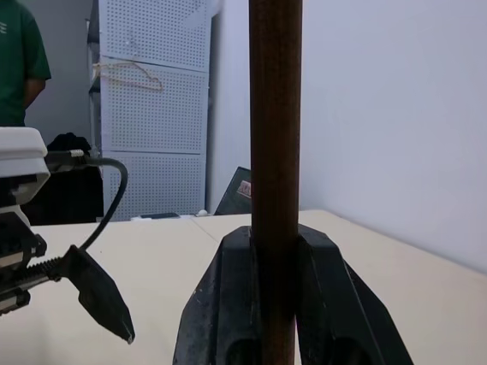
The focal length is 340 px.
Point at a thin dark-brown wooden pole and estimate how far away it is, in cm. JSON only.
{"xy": [276, 19], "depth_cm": 7.0}
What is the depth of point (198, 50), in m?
1.24
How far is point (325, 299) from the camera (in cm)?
6.4
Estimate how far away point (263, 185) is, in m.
0.08
